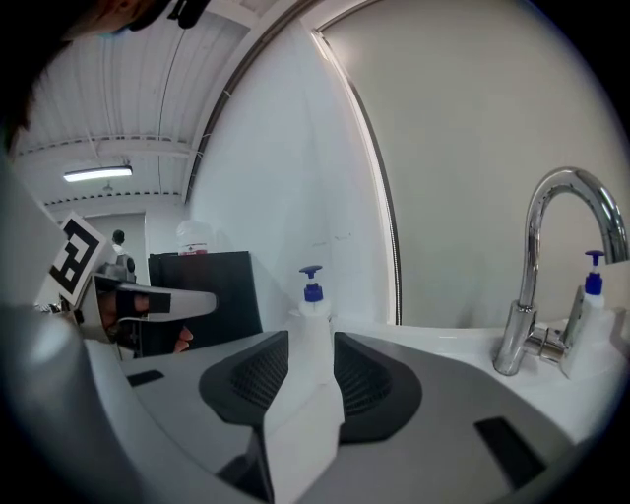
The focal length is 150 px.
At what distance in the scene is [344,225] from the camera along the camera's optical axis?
32.4cm

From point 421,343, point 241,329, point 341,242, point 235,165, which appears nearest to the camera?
point 421,343

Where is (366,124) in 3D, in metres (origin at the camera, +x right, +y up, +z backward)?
(0.181, 0.456, -0.404)

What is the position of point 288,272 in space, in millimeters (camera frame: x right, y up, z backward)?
(-82, -54, -469)

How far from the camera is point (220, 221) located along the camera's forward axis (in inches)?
36.00

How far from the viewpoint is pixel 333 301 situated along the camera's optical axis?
367 millimetres

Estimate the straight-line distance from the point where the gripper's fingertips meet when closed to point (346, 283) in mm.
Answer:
244

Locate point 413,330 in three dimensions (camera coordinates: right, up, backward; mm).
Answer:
(198, -150, -247)

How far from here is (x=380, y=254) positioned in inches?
13.74

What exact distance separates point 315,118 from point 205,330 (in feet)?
2.626

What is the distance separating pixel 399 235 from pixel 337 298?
9.95 inches

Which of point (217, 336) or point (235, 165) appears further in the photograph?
point (235, 165)

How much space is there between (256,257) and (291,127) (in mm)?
507

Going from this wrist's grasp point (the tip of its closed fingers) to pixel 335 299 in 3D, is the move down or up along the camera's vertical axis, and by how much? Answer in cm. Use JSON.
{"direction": "down", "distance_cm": 5.8}

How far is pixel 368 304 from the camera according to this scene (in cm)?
30.5

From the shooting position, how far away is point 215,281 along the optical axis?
1.676 ft

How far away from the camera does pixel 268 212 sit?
517 mm

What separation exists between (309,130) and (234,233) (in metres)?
0.624

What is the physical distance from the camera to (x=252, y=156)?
23.08 inches

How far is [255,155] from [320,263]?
1.891 ft

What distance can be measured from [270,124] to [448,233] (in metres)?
0.743

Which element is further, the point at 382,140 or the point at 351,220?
the point at 382,140

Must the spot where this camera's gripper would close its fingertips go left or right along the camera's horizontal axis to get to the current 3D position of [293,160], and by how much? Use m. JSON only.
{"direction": "left", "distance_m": 0.057}

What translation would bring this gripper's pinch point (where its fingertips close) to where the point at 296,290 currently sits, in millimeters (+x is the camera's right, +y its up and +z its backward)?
(-49, -57, -347)

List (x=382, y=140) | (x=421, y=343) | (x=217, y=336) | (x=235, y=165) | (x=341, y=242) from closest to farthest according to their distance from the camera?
1. (x=421, y=343)
2. (x=341, y=242)
3. (x=382, y=140)
4. (x=217, y=336)
5. (x=235, y=165)

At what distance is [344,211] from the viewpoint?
32.0 cm

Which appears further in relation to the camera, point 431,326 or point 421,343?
point 431,326
